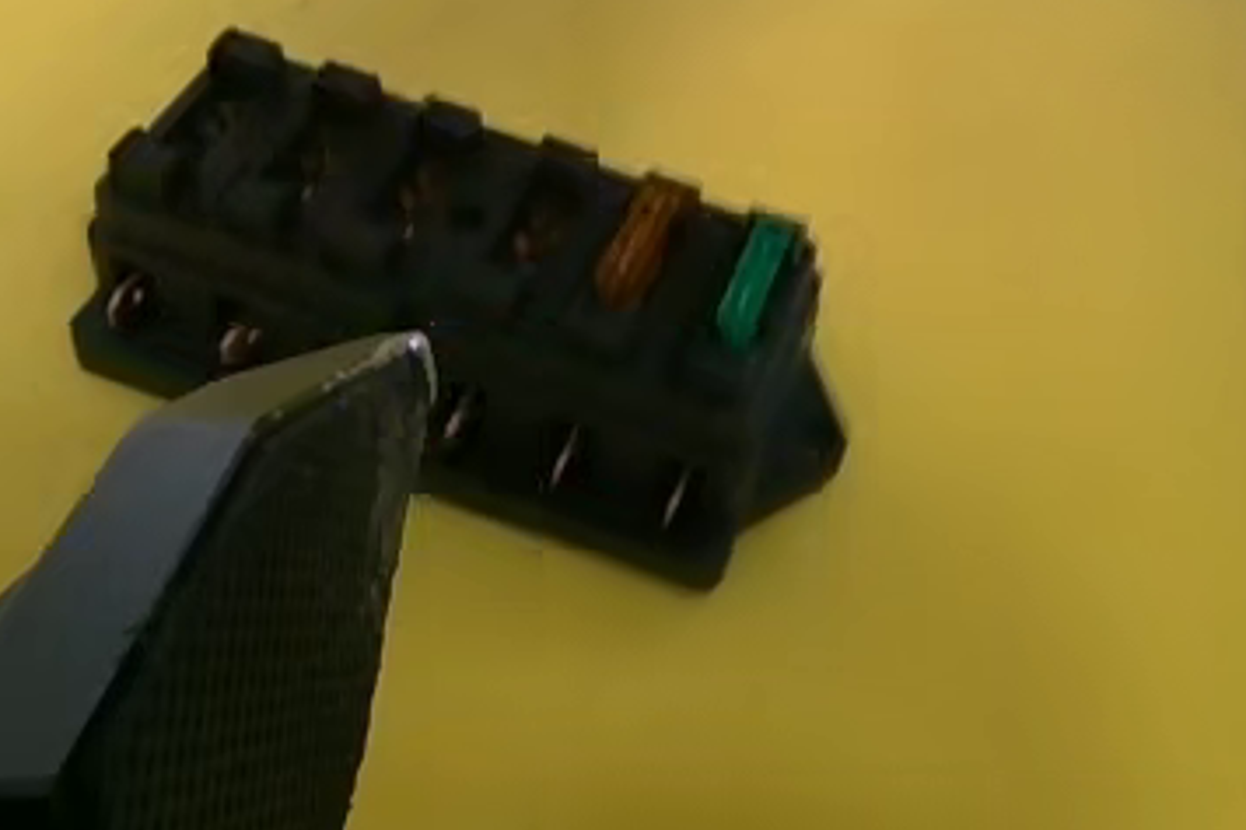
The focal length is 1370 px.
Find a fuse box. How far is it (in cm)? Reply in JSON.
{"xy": [456, 306], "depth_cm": 16.6}
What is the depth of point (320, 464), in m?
0.080
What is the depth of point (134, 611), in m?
0.062
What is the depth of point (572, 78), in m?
0.233
